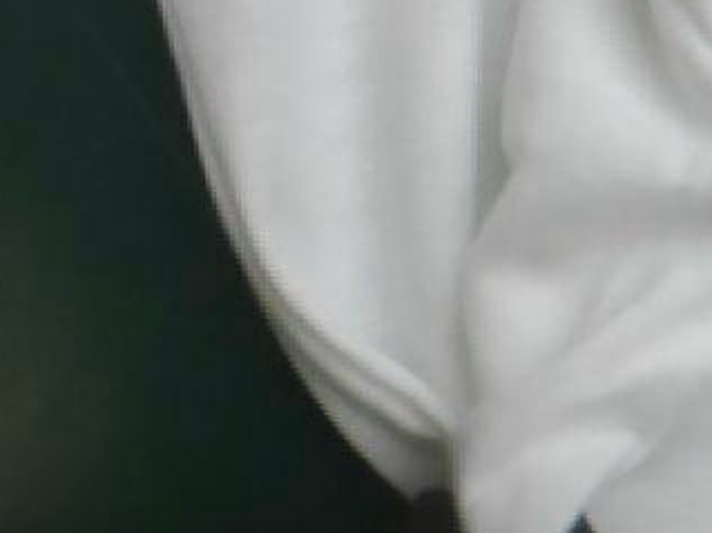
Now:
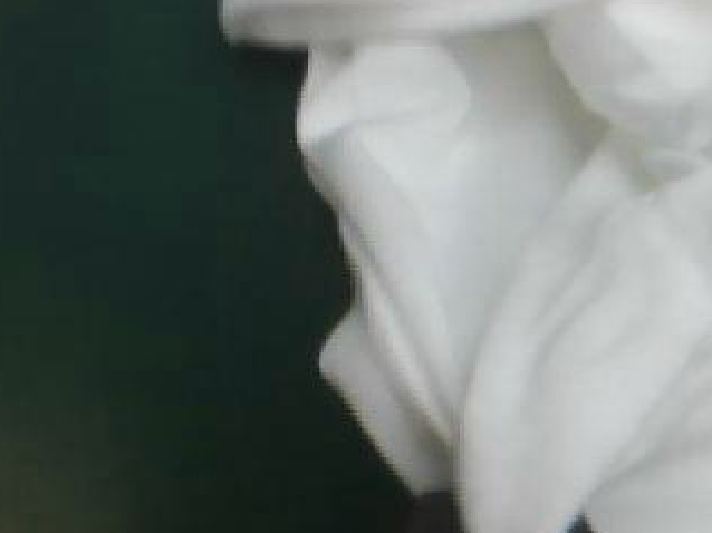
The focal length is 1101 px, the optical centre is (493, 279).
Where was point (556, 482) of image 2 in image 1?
moved
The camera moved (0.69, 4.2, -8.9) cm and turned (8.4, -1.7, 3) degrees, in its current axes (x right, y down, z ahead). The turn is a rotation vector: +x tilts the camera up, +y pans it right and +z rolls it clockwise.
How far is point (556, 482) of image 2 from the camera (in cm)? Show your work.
Same point in image 1: it moved, so can't triangulate
Depth by eye ≈ 10.8 cm
